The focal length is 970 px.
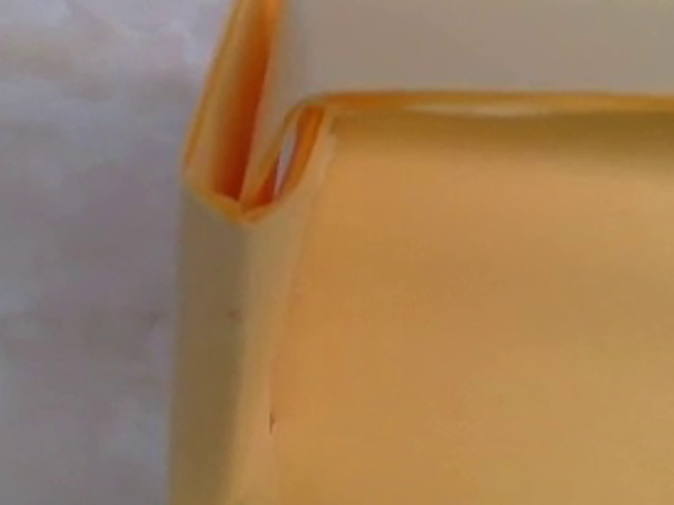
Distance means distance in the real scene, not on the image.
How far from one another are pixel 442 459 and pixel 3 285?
83 mm

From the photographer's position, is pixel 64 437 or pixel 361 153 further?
pixel 64 437

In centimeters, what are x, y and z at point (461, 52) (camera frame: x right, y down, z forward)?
(0.9, -1.5, 7.3)

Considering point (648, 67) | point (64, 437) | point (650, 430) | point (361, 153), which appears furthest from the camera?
point (64, 437)

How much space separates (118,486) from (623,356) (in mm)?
79

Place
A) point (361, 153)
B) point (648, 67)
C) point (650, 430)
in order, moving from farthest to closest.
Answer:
point (650, 430), point (361, 153), point (648, 67)

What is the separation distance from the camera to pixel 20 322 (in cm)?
16.3

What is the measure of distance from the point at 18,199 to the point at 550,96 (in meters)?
0.128

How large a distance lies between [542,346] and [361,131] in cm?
3.7

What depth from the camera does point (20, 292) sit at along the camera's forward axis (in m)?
0.166

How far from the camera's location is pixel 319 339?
4.63 inches

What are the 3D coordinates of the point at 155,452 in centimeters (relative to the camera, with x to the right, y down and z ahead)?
(-3.0, 3.3, 15.7)

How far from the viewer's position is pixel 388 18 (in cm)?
7.6

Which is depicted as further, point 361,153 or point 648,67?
point 361,153

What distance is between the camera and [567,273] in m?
0.115

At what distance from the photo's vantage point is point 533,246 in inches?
4.43

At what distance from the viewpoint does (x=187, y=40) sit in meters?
0.213

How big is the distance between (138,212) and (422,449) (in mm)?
80

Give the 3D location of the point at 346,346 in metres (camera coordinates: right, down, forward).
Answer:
(0.001, 0.011, 0.118)

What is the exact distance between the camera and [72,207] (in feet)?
0.588

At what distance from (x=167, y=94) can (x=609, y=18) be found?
0.136 m

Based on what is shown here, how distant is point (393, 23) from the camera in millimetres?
75
